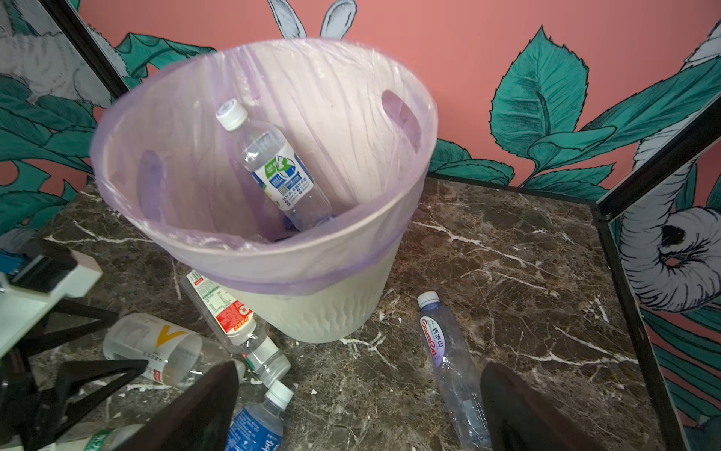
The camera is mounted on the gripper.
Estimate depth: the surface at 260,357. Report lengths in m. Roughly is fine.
I'd estimate 0.35 m.
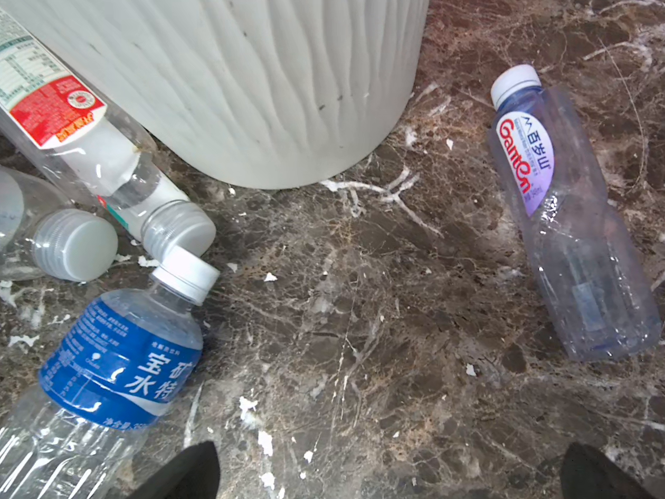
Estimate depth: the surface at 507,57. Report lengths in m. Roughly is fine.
I'd estimate 0.28 m.
